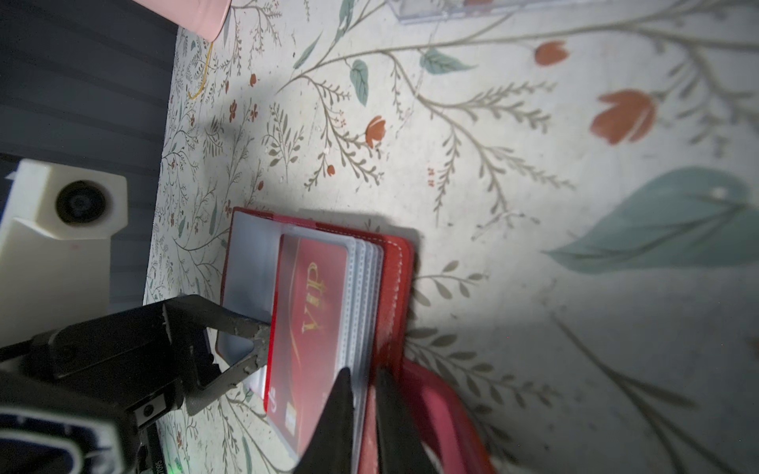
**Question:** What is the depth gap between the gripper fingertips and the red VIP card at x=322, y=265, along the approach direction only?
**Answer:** 2.2 centimetres

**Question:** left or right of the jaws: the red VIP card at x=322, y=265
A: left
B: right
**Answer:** A: left

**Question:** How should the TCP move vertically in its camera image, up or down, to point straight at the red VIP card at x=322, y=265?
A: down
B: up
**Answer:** B: up

